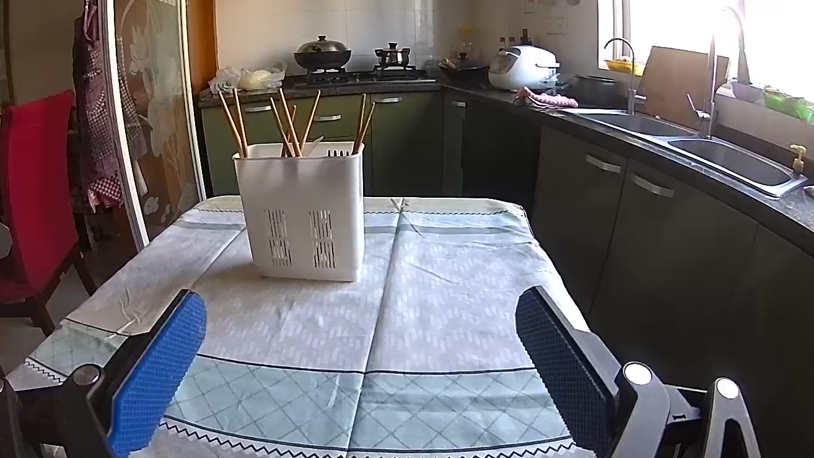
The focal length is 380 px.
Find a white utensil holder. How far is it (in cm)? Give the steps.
Position in the image: (303, 207)
Opposite edges: (243, 212), (362, 211)
Span in pixels = √((362 - 243)² + (212 - 211)²) = 119 px
Real span ≈ 13.9 cm
Depth = focal length × real span / span in pixels = 380 × 13.9 / 119 = 44.4 cm
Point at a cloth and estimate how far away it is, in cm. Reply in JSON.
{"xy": [375, 427], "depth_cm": 25.6}
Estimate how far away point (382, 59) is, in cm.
211.4
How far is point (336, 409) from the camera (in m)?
0.274
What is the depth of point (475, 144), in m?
1.632
